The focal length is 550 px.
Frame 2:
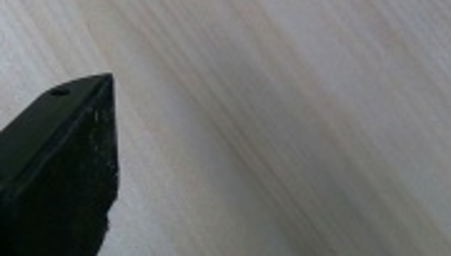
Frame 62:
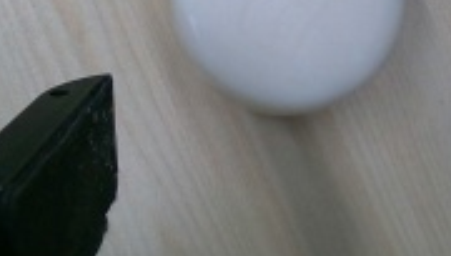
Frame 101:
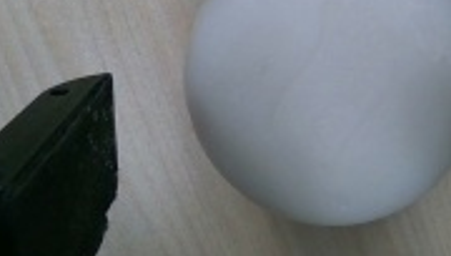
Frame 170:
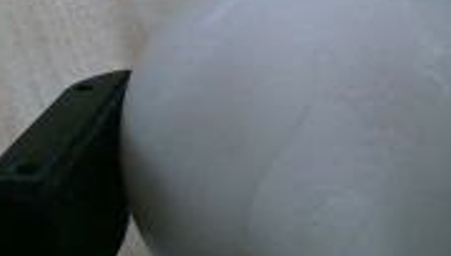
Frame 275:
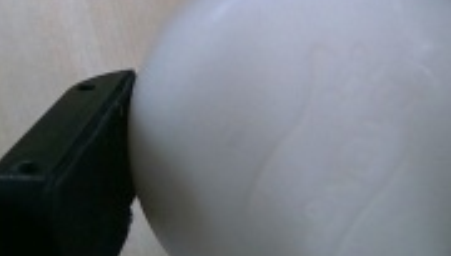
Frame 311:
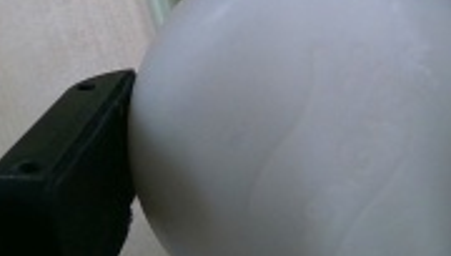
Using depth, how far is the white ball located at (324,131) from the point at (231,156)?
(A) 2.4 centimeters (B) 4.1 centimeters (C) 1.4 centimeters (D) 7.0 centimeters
(C)

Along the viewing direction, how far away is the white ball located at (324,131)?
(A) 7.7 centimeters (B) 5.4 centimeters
(A)

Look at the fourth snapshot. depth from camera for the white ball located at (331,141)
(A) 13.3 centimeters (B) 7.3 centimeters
(B)

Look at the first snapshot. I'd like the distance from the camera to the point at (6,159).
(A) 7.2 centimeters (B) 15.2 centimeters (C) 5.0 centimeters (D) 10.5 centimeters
(A)

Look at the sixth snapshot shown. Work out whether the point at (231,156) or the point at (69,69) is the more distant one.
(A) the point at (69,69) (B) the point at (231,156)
(A)

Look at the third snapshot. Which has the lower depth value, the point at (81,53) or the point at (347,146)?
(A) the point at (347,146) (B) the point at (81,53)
(A)

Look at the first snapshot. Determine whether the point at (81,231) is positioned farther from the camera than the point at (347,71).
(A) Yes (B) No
(B)

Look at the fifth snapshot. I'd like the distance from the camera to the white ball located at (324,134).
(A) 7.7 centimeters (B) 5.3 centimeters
(A)

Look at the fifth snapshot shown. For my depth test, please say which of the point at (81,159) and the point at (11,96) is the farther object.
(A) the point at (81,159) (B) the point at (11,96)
(B)

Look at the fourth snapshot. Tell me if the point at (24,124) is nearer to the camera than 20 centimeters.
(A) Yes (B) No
(A)

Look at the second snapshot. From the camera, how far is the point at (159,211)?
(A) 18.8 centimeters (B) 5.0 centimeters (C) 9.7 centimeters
(A)

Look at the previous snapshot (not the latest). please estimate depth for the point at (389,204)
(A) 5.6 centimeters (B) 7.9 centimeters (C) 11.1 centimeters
(B)

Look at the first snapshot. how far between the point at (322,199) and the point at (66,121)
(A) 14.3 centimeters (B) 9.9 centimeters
(B)

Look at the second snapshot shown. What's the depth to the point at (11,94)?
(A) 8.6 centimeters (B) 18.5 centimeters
(B)

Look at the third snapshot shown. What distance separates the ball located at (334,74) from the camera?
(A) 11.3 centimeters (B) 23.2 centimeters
(A)

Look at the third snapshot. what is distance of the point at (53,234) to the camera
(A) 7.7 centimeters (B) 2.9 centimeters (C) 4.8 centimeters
(A)

